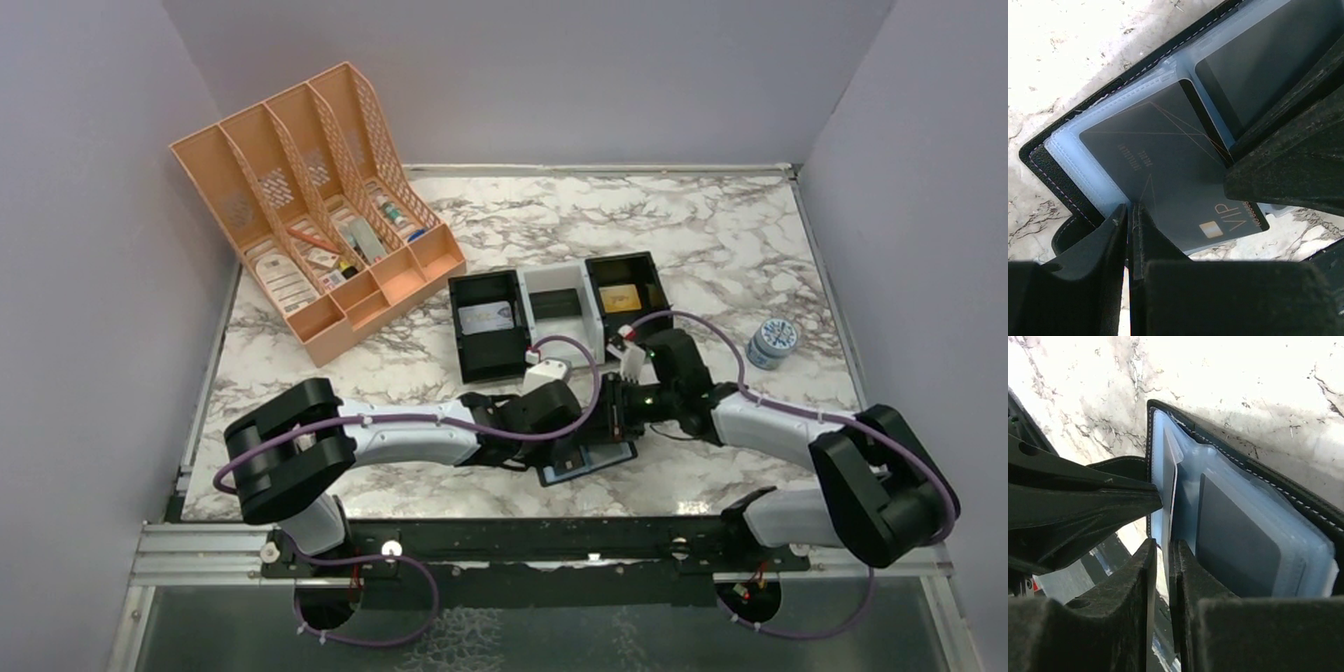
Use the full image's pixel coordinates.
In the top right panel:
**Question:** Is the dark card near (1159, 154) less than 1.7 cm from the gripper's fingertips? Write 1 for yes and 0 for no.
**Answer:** 0

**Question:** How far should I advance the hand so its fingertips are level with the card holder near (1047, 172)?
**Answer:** 0.008 m

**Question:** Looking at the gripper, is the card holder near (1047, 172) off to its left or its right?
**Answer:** left

